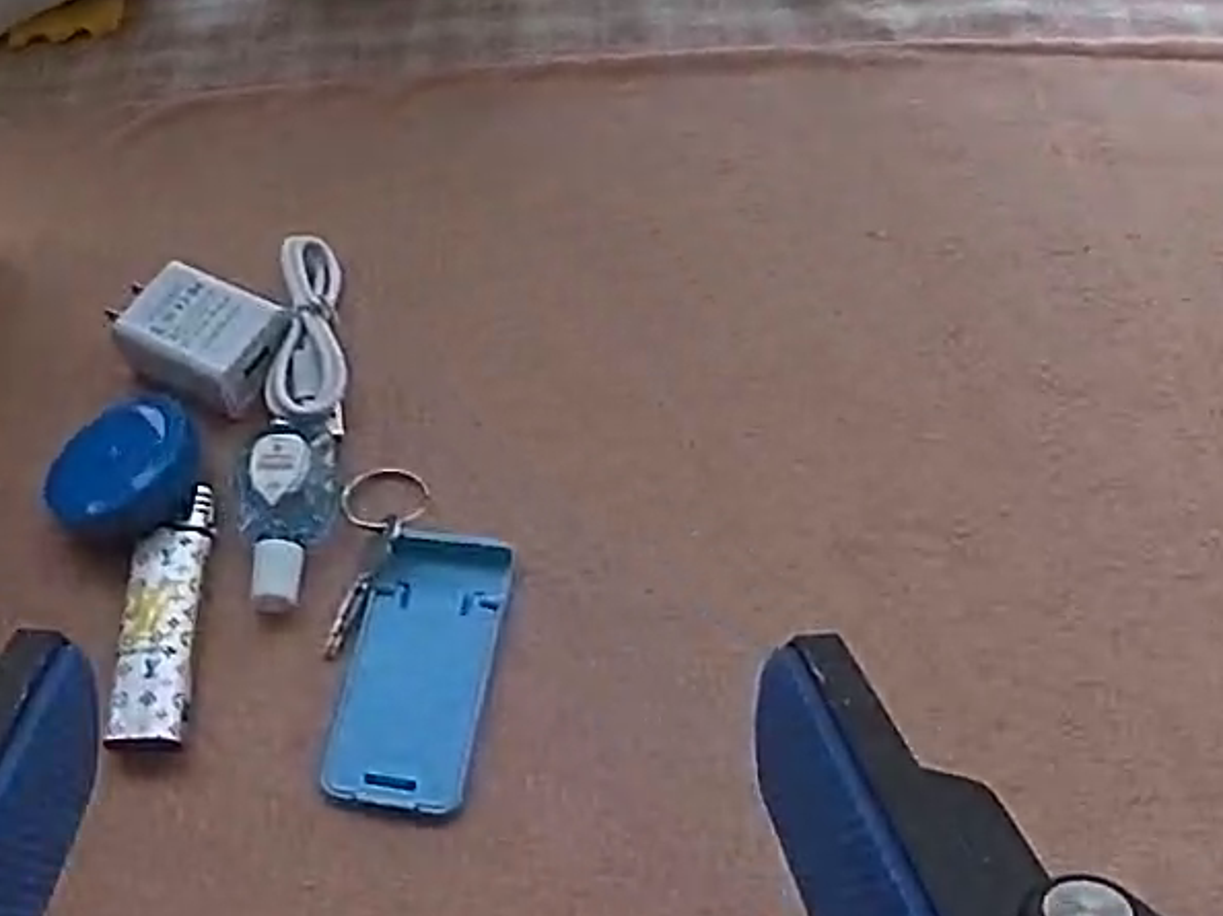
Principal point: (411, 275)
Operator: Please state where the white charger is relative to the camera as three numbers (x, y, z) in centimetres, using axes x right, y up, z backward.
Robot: (-6.9, -0.2, -38.5)
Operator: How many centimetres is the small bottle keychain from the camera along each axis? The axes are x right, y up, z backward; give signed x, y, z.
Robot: (-3.7, -5.2, -34.9)
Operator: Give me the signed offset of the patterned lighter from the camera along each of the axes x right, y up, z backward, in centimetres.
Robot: (-7.0, -8.6, -32.9)
